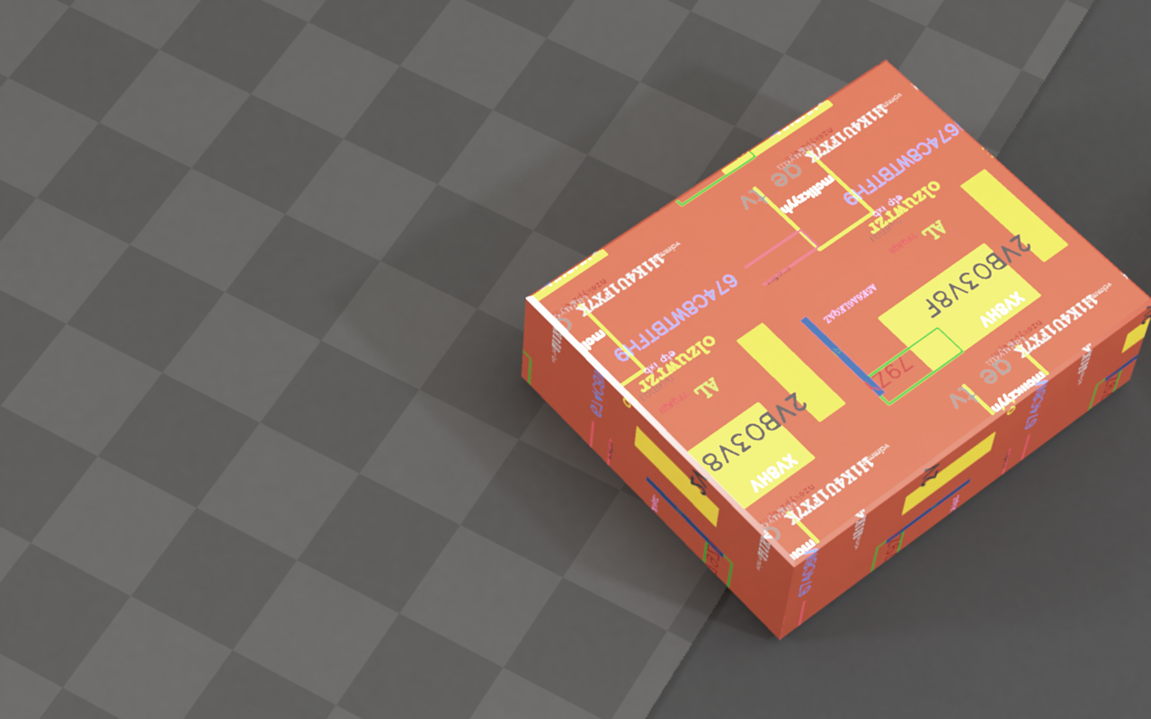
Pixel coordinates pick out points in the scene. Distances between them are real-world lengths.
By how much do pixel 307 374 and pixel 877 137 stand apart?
0.378ft

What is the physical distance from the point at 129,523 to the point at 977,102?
0.625 feet

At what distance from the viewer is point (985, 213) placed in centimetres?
61.4

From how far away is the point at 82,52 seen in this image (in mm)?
660

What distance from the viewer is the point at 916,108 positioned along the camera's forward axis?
0.628m

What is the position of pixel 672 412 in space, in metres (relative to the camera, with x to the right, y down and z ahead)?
(0.017, 0.009, 0.587)

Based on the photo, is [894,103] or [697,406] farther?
[894,103]

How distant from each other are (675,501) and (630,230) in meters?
0.051

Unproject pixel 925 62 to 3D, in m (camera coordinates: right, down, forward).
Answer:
(0.070, -0.060, 0.669)

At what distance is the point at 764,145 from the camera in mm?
621

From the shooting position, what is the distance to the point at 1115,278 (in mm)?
608

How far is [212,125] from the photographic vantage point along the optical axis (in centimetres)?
65.2

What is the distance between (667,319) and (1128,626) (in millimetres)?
100

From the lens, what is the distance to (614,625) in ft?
1.947

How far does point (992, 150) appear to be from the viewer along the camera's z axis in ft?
2.156

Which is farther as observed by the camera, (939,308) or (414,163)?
(414,163)

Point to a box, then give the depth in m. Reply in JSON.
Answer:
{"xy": [832, 343], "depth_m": 0.597}

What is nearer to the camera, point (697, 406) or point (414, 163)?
point (697, 406)
